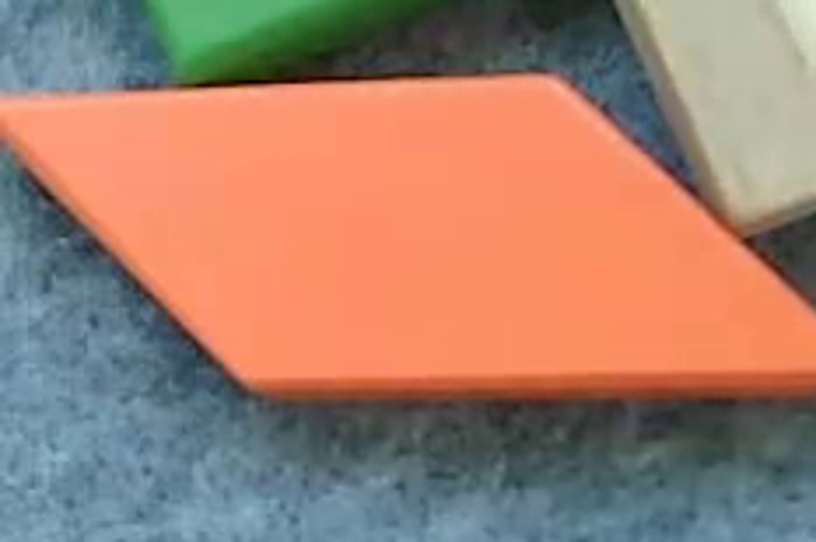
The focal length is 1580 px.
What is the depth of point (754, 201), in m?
0.121
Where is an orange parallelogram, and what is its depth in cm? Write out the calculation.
Pixel: (351, 236)
Edges: (429, 82), (429, 396)
Apparent size = 396 - 82 = 314 px
Actual size ≈ 2.5 cm
Depth = focal length × actual size / apparent size = 1580 × 2.5 / 314 = 12.6 cm
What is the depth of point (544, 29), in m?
0.134
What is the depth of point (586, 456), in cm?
13.1
